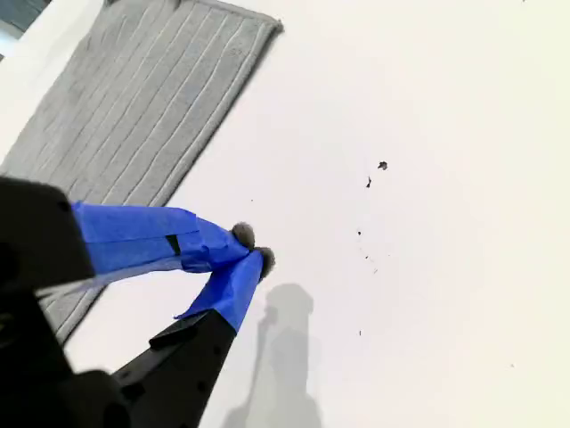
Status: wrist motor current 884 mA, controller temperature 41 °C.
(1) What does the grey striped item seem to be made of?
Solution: Soft fabric
(2) The surface at x=21, y=162 is how far from the camera? Measure in cm. Leave out the unit.
Solution: 38.0
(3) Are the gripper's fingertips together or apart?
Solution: Together, nearly touching
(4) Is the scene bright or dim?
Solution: Bright
(5) Estimate the camera's range to the towel at x=134, y=117. Measure in cm. Leave out the unit.
Solution: 29.6
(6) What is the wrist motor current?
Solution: The wrist motor current is 884 mA.
